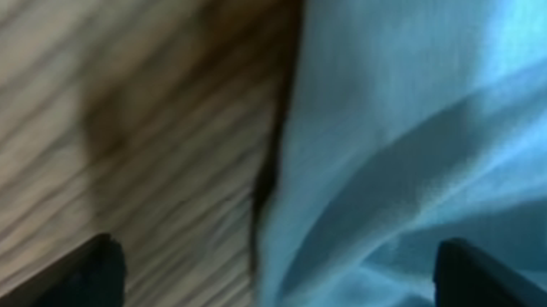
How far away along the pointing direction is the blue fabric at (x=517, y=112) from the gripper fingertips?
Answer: Still 2.6 cm.
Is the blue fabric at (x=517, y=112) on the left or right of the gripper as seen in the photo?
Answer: My answer: right.
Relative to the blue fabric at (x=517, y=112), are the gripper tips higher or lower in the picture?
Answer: In the picture, the gripper tips appear lower than the blue fabric at (x=517, y=112).
